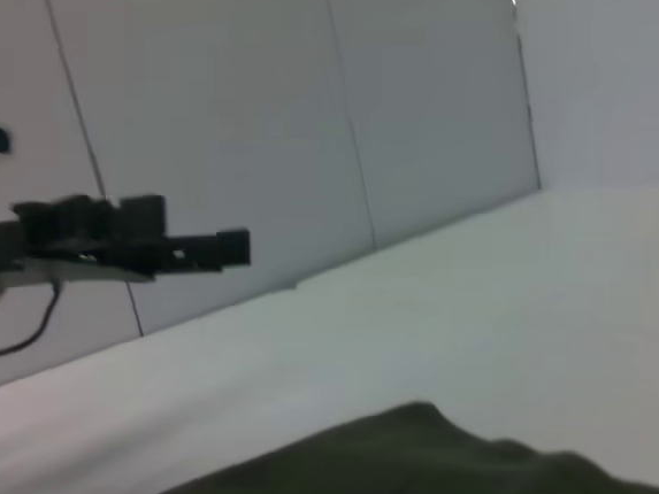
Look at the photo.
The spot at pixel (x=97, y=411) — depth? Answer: ~63.7 centimetres
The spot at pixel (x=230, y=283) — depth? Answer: ~94.5 centimetres
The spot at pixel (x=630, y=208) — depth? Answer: ~100.1 centimetres
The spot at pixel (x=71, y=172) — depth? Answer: ~81.7 centimetres
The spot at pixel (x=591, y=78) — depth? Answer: ~117.2 centimetres
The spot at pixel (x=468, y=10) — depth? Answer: ~119.5 centimetres
